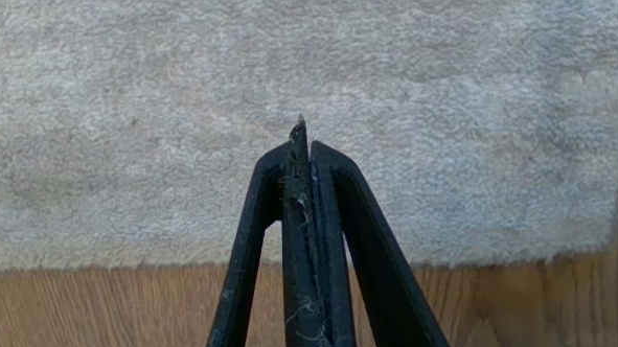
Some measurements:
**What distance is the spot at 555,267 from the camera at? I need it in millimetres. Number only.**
525

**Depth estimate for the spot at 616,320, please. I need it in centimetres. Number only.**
54.1

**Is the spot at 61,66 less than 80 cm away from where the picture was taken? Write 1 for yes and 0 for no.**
1

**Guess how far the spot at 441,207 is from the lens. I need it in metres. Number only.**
0.483

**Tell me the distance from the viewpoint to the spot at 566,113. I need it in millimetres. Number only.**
466

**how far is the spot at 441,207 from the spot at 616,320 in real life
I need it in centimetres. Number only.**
17.9

